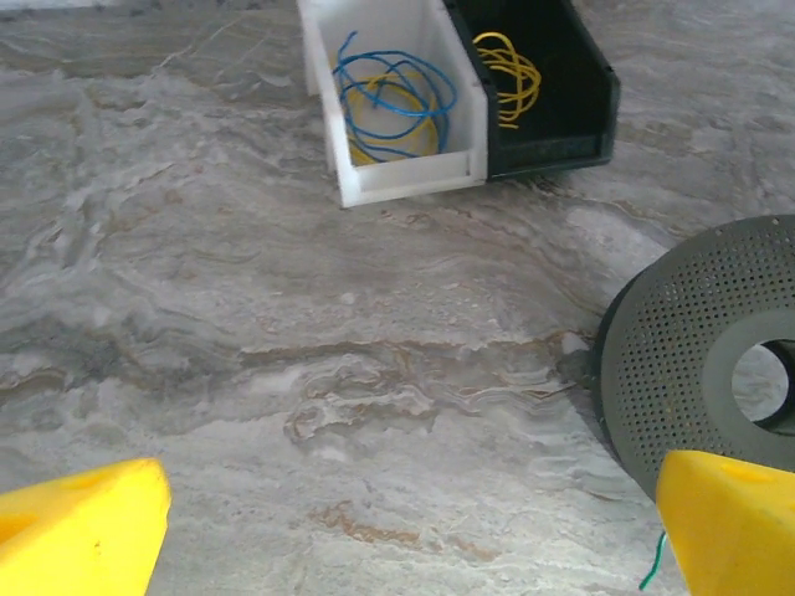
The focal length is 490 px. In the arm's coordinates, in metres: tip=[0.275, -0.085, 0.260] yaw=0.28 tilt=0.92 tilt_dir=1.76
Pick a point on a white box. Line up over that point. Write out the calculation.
White box: at (417, 27)
Where the gripper would land: (364, 523)
Error right in the picture ≈ 0.029 m
Error up in the picture ≈ 0.404 m
Picture right, in the arm's axes = (cos(yaw), sin(yaw)) = (cos(0.28), sin(0.28)) = (0.961, 0.276)
Picture up, in the arm's axes = (-sin(yaw), cos(yaw)) = (-0.276, 0.961)
Move = error right × picture right + error up × picture up = 0.029 × (0.961, 0.276) + 0.404 × (-0.276, 0.961) = (-0.084, 0.396) m
Target = tip + move = (0.275, -0.085) + (-0.084, 0.396) = (0.191, 0.311) m
Distance to move = √((-0.084)² + 0.396²) = 0.405 m
Lined up already (within 0.02 m)? 0.405 ≥ 0.02, so no
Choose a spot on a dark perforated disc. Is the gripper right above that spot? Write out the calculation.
Dark perforated disc: at (716, 298)
Where the gripper would land: (364, 523)
Error right in the picture ≈ 0.191 m
Error up in the picture ≈ 0.114 m
Picture right, in the arm's axes = (cos(yaw), sin(yaw)) = (cos(0.28), sin(0.28)) = (0.961, 0.276)
Picture up, in the arm's axes = (-sin(yaw), cos(yaw)) = (-0.276, 0.961)
Move = error right × picture right + error up × picture up = 0.191 × (0.961, 0.276) + 0.114 × (-0.276, 0.961) = (0.152, 0.162) m
Target = tip + move = (0.275, -0.085) + (0.152, 0.162) = (0.427, 0.077) m
Distance to move = √(0.152² + 0.162²) = 0.222 m
Lined up (within 0.02 m)? 0.222 ≥ 0.02, so no
